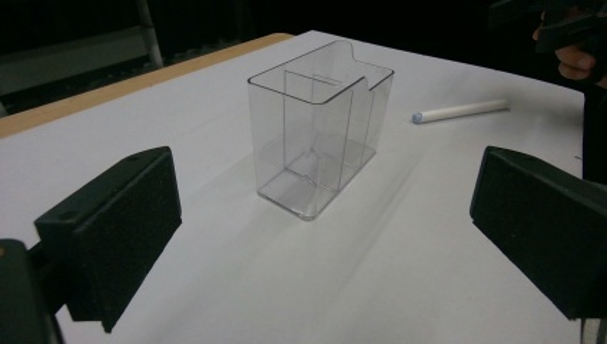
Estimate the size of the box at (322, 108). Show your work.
Real span: about 13.2 cm
Opposite edges: (317, 49), (331, 201)
Span in pixels = sqrt((331 - 317)^2 + (201 - 49)^2) = 153 px
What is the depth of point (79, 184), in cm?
28.2
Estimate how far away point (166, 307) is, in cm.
19.2
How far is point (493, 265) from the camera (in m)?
0.22
